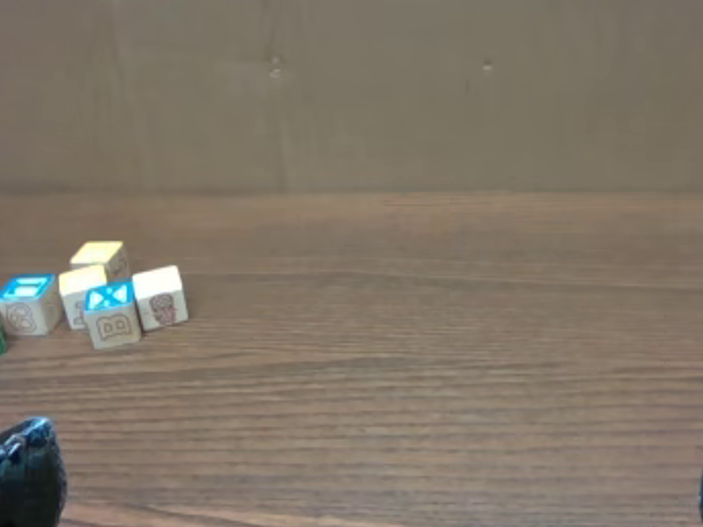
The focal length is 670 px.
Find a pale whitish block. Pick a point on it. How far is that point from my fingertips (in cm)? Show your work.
Where the fingertips would meet: at (376, 457), depth ≈ 9.5 cm
Pale whitish block: at (160, 286), depth ≈ 44.4 cm
Ahead = object depth − fingertip depth = 44.4 − 9.5 = 34.9 cm
Right of the fingertips ≈ -14.6 cm
Down from the fingertips ≈ 1.4 cm
Straight-line distance = √(ahead² + right² + down²) = √(34.9² + (-14.6)² + 1.4²) = 37.9 cm
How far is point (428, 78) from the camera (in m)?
0.59
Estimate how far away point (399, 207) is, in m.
0.61
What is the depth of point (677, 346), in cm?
40.3
